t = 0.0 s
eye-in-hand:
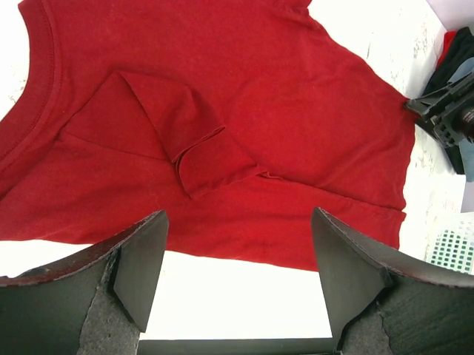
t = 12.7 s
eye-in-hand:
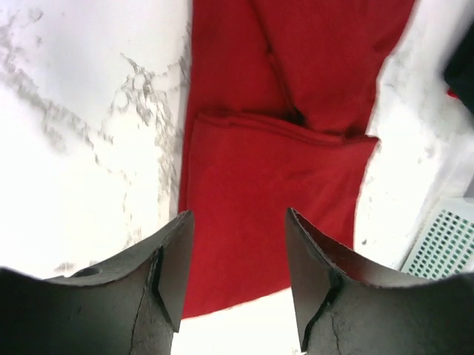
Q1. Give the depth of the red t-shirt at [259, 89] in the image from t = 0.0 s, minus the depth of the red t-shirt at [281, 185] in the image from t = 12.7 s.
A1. 101 millimetres

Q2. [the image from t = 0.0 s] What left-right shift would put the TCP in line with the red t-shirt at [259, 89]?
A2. Right: 26 millimetres

